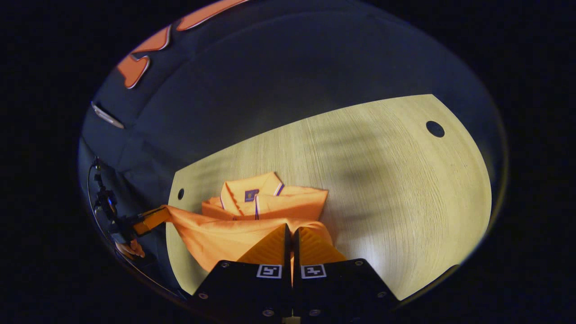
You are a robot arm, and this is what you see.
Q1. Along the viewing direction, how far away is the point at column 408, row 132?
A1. 21.4 cm.

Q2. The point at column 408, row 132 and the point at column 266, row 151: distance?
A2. 33.5 cm.

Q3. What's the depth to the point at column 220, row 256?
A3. 19.3 cm.

